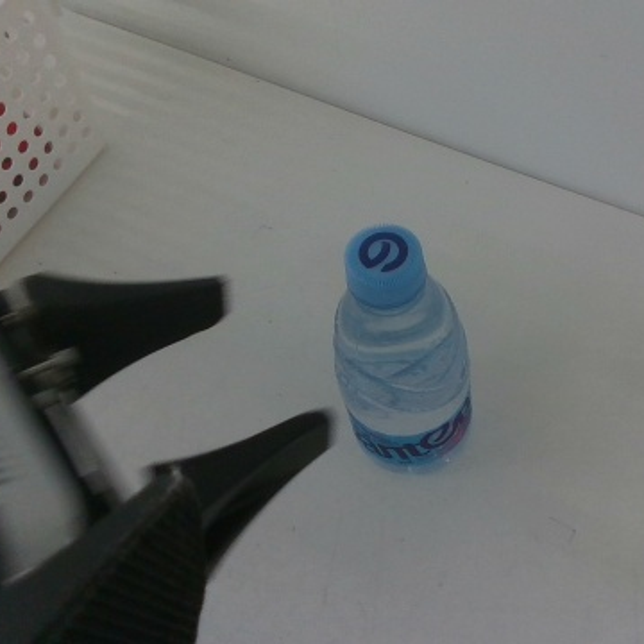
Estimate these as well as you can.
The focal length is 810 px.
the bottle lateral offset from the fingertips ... Left by 0.7 cm.
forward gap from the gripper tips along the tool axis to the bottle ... 21.1 cm.
